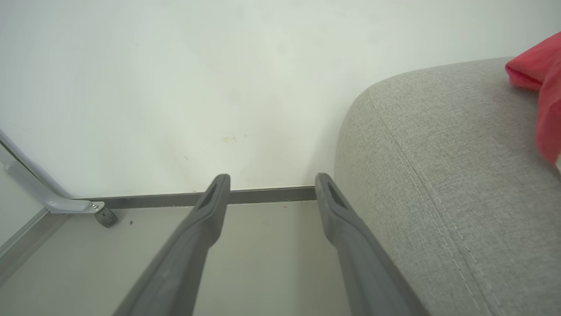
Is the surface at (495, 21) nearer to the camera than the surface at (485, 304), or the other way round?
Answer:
Going with the surface at (485, 304).
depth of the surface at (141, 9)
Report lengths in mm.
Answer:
The depth is 353 millimeters.
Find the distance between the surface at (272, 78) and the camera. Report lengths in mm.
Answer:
It's roughly 398 millimeters from the lens.
